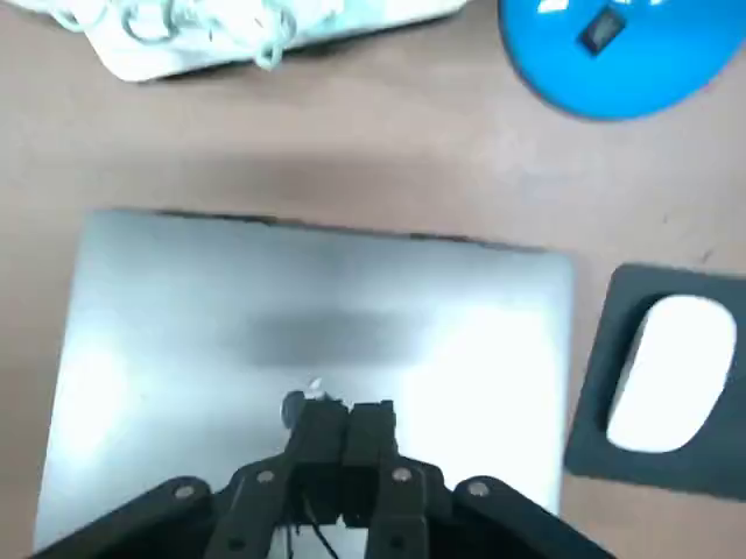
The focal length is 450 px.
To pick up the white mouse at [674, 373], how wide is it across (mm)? 61 millimetres
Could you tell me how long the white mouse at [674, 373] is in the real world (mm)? 110 millimetres
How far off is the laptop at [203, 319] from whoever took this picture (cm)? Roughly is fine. 27 centimetres
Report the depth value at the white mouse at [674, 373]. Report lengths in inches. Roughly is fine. 11 inches
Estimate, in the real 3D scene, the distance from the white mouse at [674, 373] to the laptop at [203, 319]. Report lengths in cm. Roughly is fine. 29 centimetres
